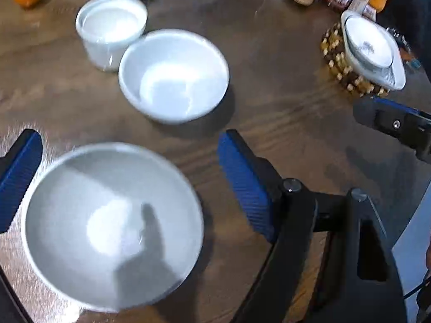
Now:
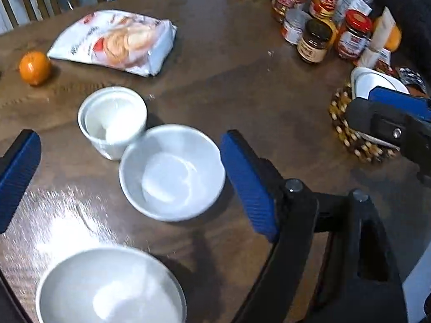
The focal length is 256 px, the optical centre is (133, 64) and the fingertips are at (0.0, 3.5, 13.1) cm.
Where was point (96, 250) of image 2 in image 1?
[93, 154]
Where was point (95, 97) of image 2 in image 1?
[93, 5]
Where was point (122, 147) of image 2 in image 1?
[121, 50]
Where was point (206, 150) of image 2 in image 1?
[206, 55]
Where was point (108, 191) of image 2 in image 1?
[102, 100]
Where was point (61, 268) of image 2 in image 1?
[52, 178]
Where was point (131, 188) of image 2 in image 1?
[131, 86]
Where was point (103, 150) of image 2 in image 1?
[99, 56]
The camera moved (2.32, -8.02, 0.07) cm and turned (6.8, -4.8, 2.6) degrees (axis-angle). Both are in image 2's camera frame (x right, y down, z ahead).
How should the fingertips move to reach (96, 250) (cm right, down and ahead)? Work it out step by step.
Same point in image 1: (93, 154)
Lens distortion: too large to triangulate
Estimated depth ≈ 19.9 cm
Right of the camera ≈ -3.6 cm
Down from the camera ≈ 18.1 cm
From the fingertips = (right, down, depth) - fingertips = (-3.6, 18.1, 19.9) - (0.0, 3.5, 13.1) = (-3.6, 14.6, 6.8) cm
Between the fingers? no
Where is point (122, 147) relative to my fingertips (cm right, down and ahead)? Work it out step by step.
Same point in image 1: (121, 50)
Lens distortion: small
Corrected for the turn = (121, 50) rotated by (-6.8, 4.8, -2.6) degrees = (143, 80)
Disparity in y = 80 - 147 = -67 px
Pixels from centre = 80 - 64 = 16 px
Depth = (focal length × move down - pixels from centre × move ahead) / disparity = (256 × (-8.02) - 16 × 0.07) / (-67) = (-2053.12 - 1.12) / (-67) = -2054.24 / (-67) = 30.7 cm
Right of the camera ≈ -1.4 cm
Down from the camera ≈ 10.4 cm
From the fingertips = (right, down, depth) - fingertips = (-1.4, 10.4, 30.7) - (0.0, 3.5, 13.1) = (-1.4, 6.9, 17.6) cm
Between the fingers? no
